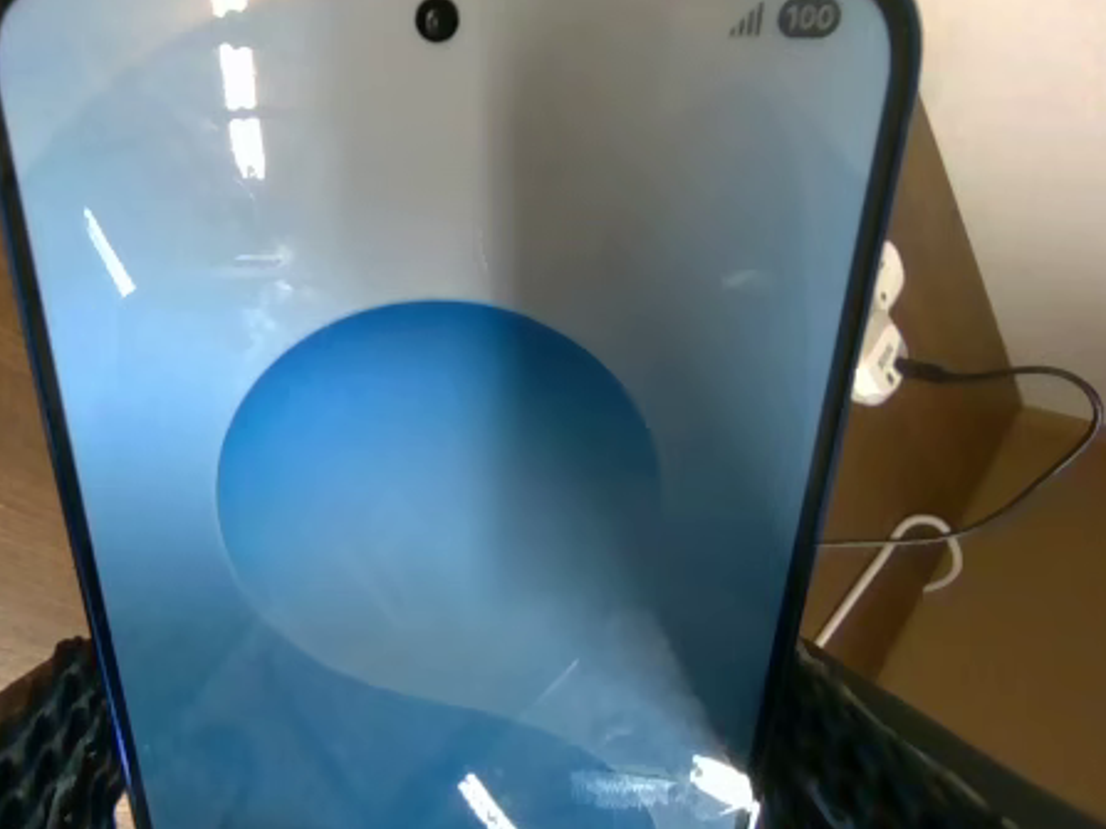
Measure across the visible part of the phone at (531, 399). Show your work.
Real size ≈ 7.6 cm
Endpoints: (40, 399), (844, 399)
Size in pixels = 844 - 40 = 804 px
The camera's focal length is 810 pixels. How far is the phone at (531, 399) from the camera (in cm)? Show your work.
Distance from the camera = focal length · real size / size in pixels = 810 · 7.6 / 804 = 7.7 cm
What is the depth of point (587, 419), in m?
0.078
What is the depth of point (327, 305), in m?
0.074
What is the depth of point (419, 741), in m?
0.092
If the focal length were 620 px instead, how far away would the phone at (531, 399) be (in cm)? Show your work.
Distance from the camera = focal length · real size / size in pixels = 620 · 7.6 / 804 = 5.9 cm
